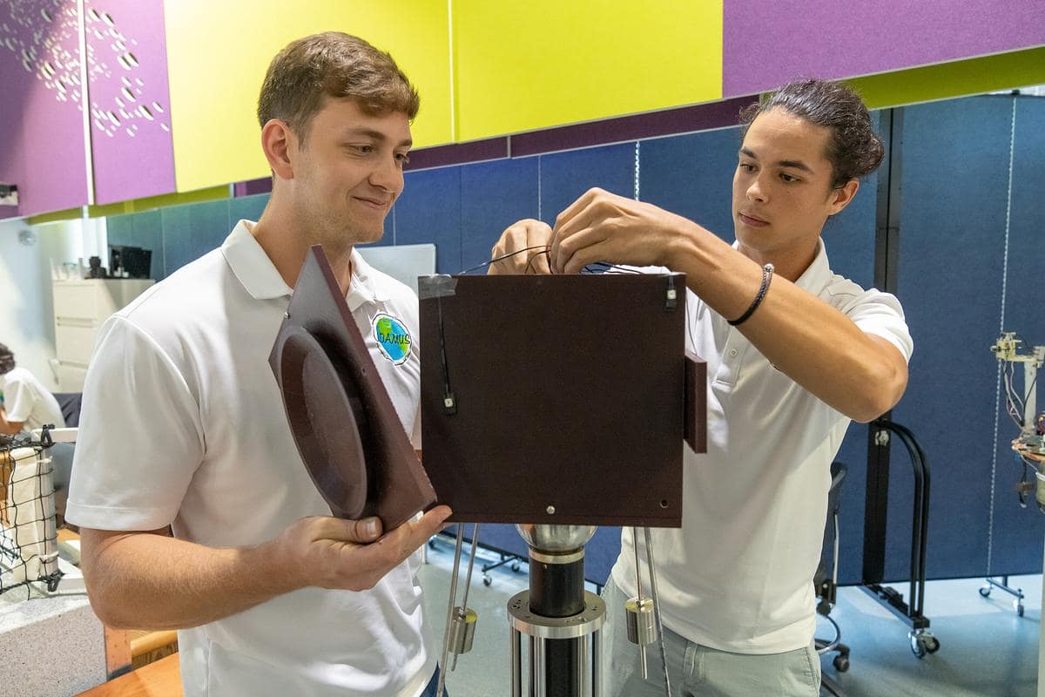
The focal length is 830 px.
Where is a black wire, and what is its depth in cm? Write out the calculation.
Pixel: (503, 257)
Edge pixels: (458, 274), (547, 245)
Size in the image = √((547 - 458)² + (274 - 245)²) = 94 px
True size ≈ 10.6 cm
Depth = focal length · true size / size in the image = 830 · 10.6 / 94 = 93.6 cm
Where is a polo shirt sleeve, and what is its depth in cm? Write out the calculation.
Pixel: (132, 435)
Edge pixels: (126, 529), (139, 328)
Size in the image = √((139 - 126)² + (529 - 328)²) = 201 px
True size ≈ 23.7 cm
Depth = focal length · true size / size in the image = 830 · 23.7 / 201 = 97.9 cm
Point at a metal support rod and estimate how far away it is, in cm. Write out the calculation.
Pixel: (638, 595)
Edge pixels: (634, 528), (643, 680)
Size in the image = √((643 - 634)² + (680 - 528)²) = 152 px
True size ≈ 14.6 cm
Depth = focal length · true size / size in the image = 830 · 14.6 / 152 = 79.7 cm
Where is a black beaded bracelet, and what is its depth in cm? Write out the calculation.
Pixel: (757, 298)
Edge pixels: (735, 326), (772, 266)
Size in the image = √((772 - 735)² + (326 - 266)²) = 70 px
True size ≈ 7.3 cm
Depth = focal length · true size / size in the image = 830 · 7.3 / 70 = 86.6 cm
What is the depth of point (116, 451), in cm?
97.3
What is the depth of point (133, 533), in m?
0.980
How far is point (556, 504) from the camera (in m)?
0.760
